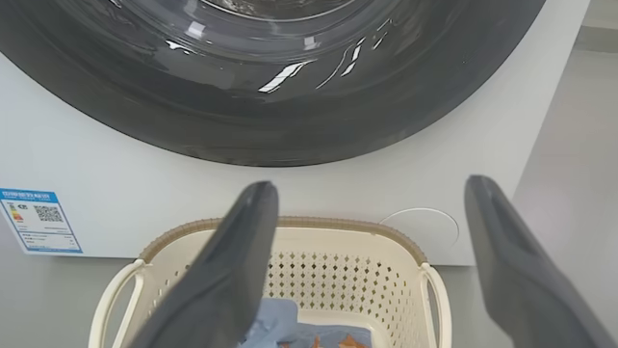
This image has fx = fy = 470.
In this photo, of the surface at x=424, y=219 and the surface at x=134, y=128, the one closer to the camera is the surface at x=134, y=128.
In terms of distance to the camera, between the surface at x=475, y=96 and the surface at x=560, y=11 the larger belongs to the surface at x=475, y=96.
The distance separating the surface at x=560, y=11 and the surface at x=125, y=237 is roughly 50.9cm.
The distance from the camera to the surface at x=125, y=237 is 58.6cm.
